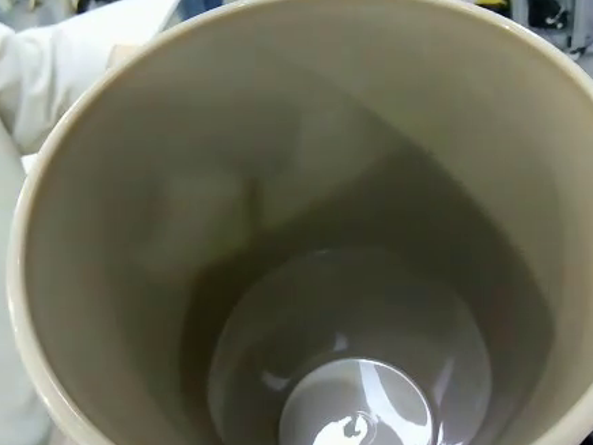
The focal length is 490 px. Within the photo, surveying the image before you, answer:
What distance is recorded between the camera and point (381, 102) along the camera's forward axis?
0.418 feet

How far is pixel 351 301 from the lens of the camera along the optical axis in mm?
158

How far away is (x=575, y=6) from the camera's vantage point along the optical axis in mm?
1576

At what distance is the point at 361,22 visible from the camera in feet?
0.375

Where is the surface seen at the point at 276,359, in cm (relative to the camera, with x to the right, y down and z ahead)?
(-0.7, 4.4, 15.6)

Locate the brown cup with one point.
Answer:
(335, 266)

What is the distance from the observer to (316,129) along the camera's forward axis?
135 millimetres

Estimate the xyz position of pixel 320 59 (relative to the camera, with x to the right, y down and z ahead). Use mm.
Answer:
(6, -42, 122)

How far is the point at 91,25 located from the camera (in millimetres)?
1053

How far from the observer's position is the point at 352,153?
0.139 metres

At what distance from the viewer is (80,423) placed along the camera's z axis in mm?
64
